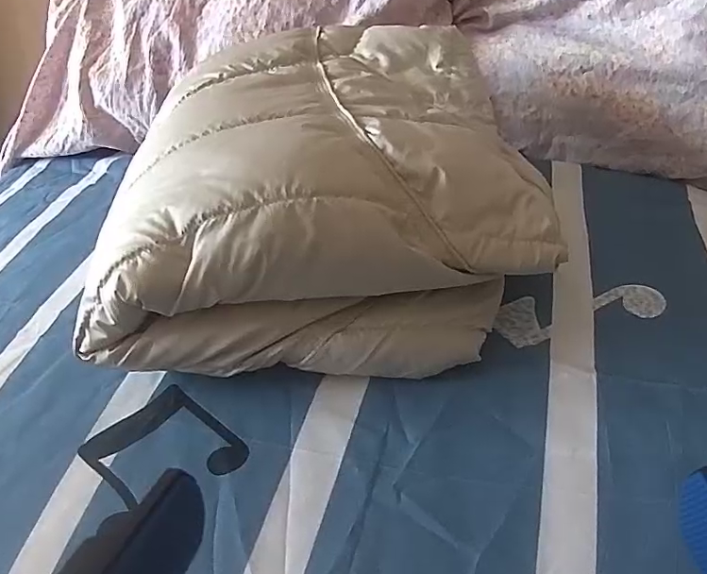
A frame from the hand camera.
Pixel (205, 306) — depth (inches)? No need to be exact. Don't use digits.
twelve inches
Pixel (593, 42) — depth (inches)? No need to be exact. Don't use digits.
nineteen inches
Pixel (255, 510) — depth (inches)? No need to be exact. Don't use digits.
eleven inches
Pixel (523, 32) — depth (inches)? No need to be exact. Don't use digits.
twenty inches
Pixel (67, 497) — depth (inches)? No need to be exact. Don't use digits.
eleven inches
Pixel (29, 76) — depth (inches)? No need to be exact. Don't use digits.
thirty-six inches
